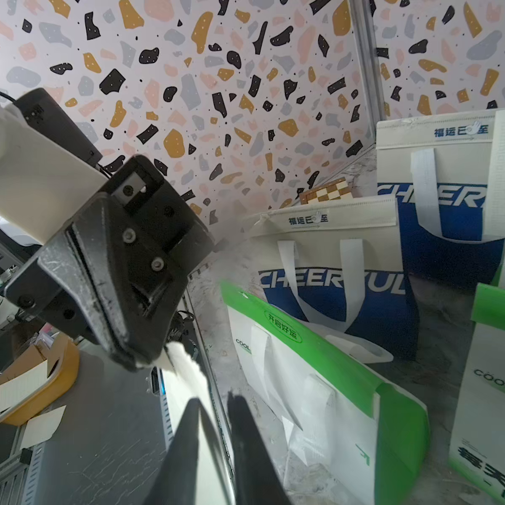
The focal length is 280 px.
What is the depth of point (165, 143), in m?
0.726
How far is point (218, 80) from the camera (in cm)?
68.9
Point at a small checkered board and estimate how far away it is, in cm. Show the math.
Pixel: (336, 190)
Edges: (301, 193), (349, 187)
Apparent size = √((349 - 301)² + (193 - 187)²) = 48 px
True size ≈ 11.9 cm
Distance = focal length × true size / apparent size = 280 × 11.9 / 48 = 69.4 cm
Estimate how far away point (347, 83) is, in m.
0.772
